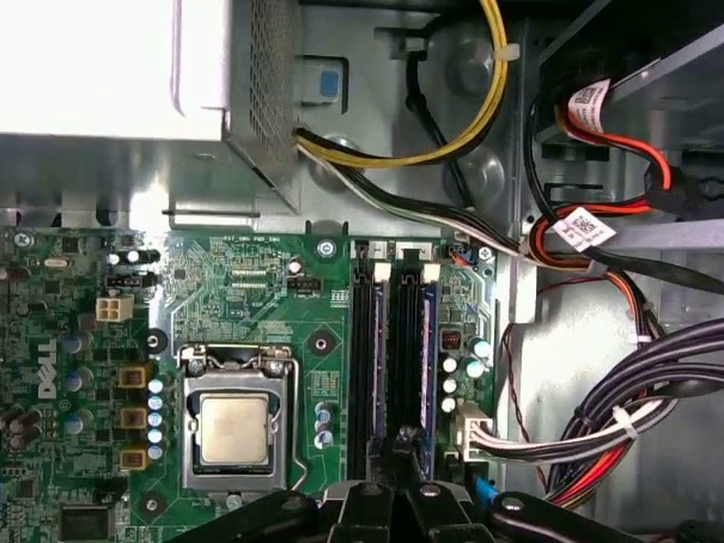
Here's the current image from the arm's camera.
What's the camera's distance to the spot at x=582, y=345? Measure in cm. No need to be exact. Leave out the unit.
24
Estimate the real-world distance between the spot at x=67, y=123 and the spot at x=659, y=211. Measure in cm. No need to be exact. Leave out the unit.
16
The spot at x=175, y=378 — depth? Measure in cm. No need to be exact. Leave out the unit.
21
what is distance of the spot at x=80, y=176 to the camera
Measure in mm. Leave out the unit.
114
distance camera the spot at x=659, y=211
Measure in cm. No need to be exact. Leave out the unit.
15
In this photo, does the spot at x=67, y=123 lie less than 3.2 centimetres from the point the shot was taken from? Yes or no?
no
